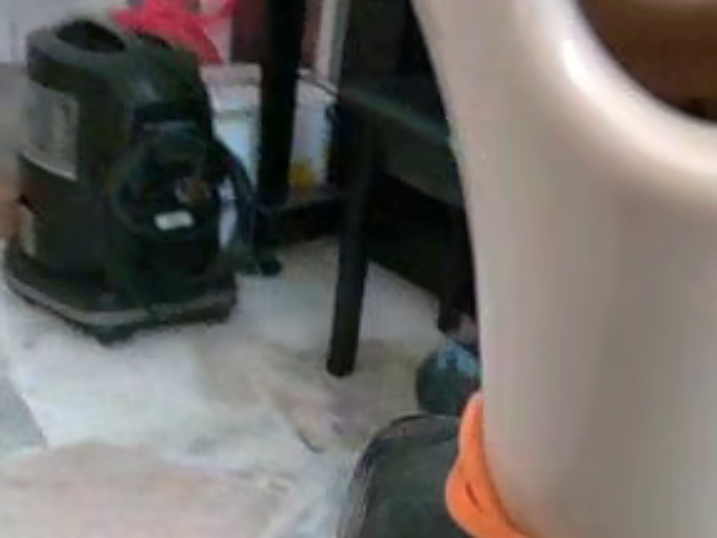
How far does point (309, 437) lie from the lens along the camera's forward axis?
140.7 centimetres

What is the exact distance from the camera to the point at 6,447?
1.320 metres

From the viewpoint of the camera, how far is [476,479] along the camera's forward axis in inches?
2.37

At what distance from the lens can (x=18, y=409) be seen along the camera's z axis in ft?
4.566

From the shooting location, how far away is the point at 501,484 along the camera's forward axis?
0.059m

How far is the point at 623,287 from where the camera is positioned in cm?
5.5

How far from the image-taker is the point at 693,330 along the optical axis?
55mm

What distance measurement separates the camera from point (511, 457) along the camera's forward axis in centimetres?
5.7
